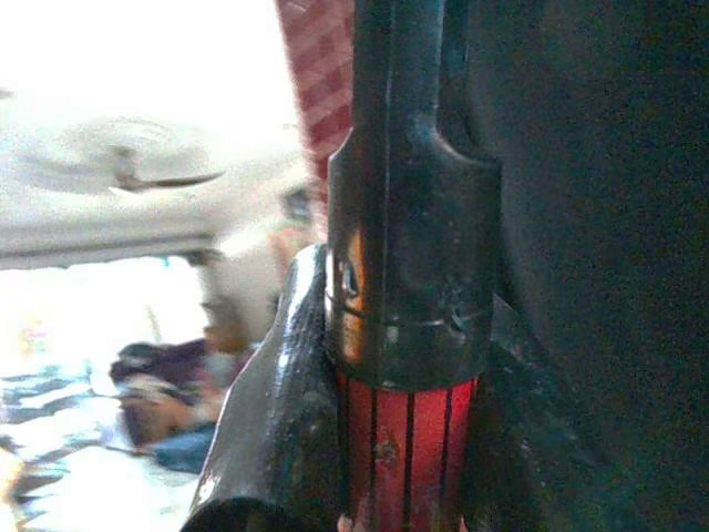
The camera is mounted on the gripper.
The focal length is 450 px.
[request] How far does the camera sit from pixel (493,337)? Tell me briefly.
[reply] Roughly 2.6 inches.
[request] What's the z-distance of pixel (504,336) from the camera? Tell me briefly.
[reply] 2.6 inches.
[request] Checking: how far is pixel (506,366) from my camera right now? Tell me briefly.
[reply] Somewhere near 2.4 inches.
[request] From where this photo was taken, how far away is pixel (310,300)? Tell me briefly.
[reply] About 2.8 inches.
